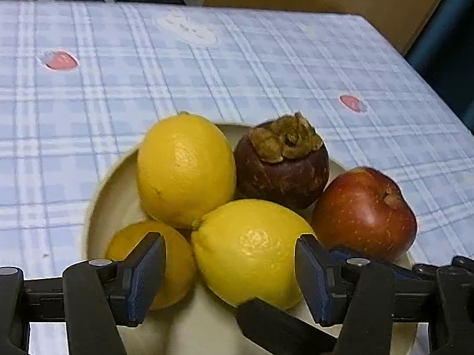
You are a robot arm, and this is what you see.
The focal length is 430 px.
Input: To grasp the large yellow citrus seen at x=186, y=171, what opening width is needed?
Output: The large yellow citrus seen at x=186, y=171: about 51 mm.
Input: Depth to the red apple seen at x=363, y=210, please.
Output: Roughly 224 mm.
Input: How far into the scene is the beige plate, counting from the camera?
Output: It's 204 mm away.
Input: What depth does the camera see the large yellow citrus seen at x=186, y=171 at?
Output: The depth is 212 mm.
